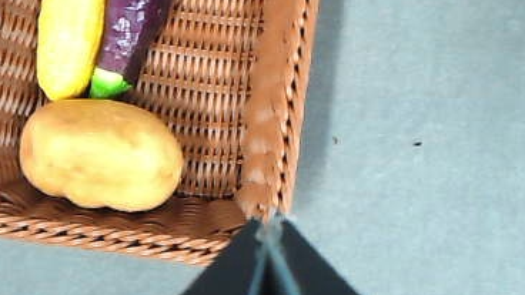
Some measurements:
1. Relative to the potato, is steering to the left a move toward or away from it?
Toward
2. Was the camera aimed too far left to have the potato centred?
No
